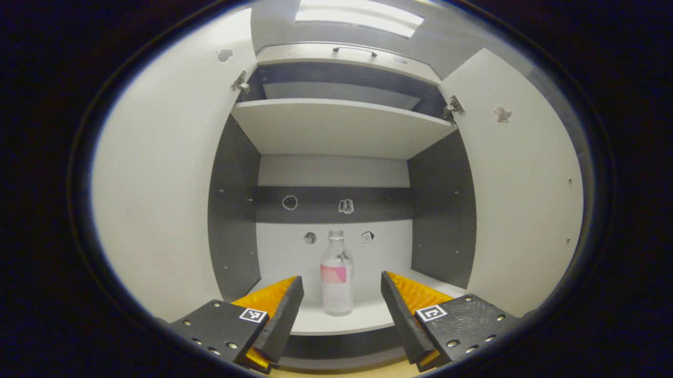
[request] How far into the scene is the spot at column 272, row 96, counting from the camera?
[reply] 17.2 inches
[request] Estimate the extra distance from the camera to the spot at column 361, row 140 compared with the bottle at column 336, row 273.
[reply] 7.6 inches
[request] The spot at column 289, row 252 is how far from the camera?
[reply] 18.7 inches
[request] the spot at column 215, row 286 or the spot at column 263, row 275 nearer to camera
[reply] the spot at column 215, row 286
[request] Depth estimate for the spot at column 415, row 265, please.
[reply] 19.0 inches
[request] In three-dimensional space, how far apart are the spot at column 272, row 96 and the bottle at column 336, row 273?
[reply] 22.9 inches
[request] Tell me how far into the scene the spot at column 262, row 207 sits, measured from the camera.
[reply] 19.1 inches
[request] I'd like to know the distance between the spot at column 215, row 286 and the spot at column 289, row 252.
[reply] 11.7 inches
